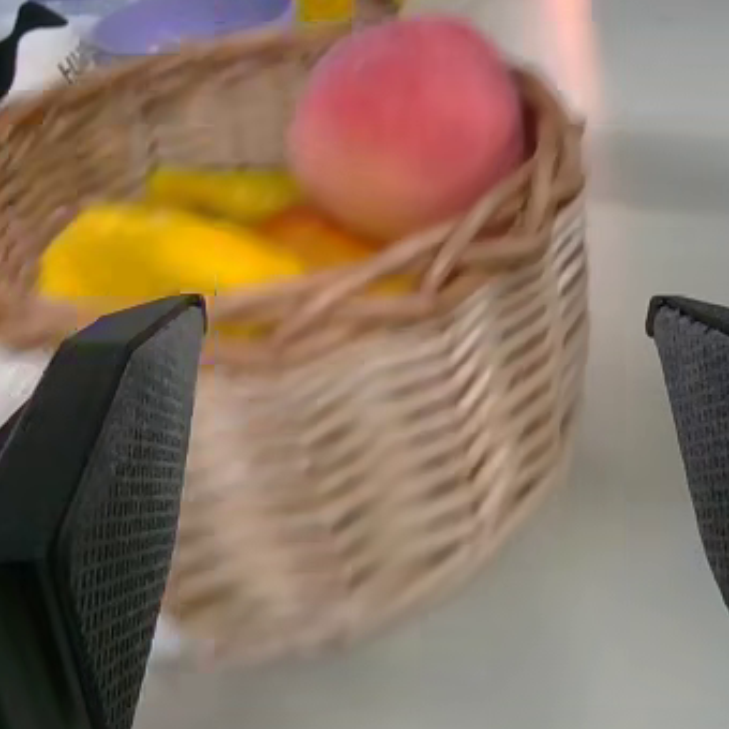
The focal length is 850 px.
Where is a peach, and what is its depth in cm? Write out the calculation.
Location: (406, 127)
Edge pixels: (291, 167), (514, 84)
Apparent span = sqrt((514 - 291)^2 + (167 - 84)^2) = 238 px
Real span: about 6.6 cm
Distance = focal length * real span / apparent span = 850 * 6.6 / 238 = 23.6 cm
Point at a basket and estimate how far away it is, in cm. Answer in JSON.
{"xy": [378, 438], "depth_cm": 16.4}
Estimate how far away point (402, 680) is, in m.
0.214
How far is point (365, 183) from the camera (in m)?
0.222
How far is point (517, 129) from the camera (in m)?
0.223
